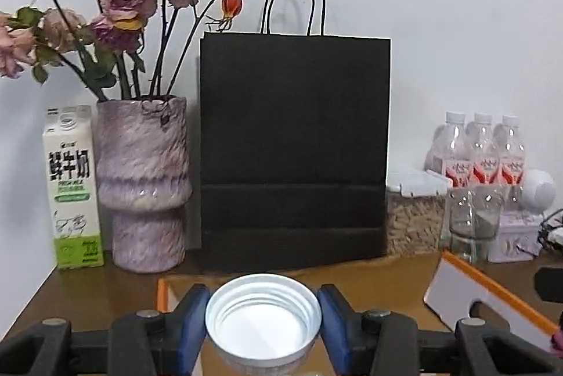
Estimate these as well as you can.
Q1. Which would turn out longer in real life, the milk carton at <72, 189> or the white screw cap at <263, 328>?
A1. the milk carton

Q2. Taking the white screw cap at <263, 328> as the fixed target, in which direction, right or left, must the milk carton at <72, 189> travel within the frame?
A2. right

Q3. Destination is the white screw cap at <263, 328>. Moving the milk carton at <72, 189> there: closer to the camera or farther from the camera?
A3. closer

Q4. Assuming the milk carton at <72, 189> stays put, should the white screw cap at <263, 328> be carried down or up in the picture to reach it?
A4. up

Q5. I need the milk carton at <72, 189> at the orange-edged cardboard box at <490, 299>. Do I move it left or right in the picture?
A5. right

Q6. Ignoring left and right, is the black paper bag at <295, 154> up or down from the white screw cap at <263, 328> in the picture?
A6. up

Q7. On the screen, to get to the orange-edged cardboard box at <490, 299>, which vertical direction does the milk carton at <72, 189> need to take?
A7. down

